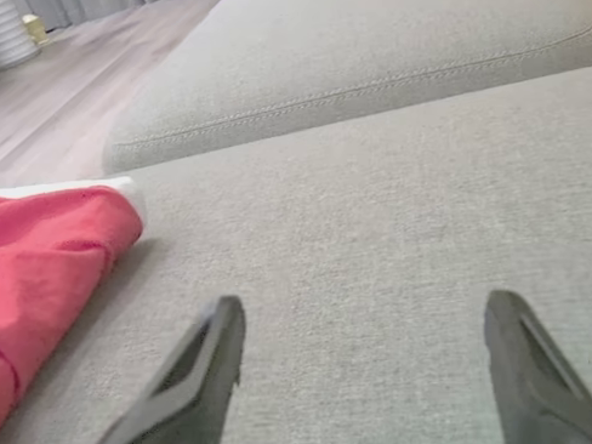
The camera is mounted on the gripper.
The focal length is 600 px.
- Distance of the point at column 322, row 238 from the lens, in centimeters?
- The depth is 26.2 cm.
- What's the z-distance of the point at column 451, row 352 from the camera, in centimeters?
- It's about 18.5 cm away.
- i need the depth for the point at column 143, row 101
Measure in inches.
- It's roughly 27.0 in from the lens.
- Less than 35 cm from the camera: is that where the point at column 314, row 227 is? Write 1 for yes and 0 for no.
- 1
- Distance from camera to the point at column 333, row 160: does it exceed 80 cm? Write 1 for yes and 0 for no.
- 0
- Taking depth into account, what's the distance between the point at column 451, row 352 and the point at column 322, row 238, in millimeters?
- Close to 93 mm.
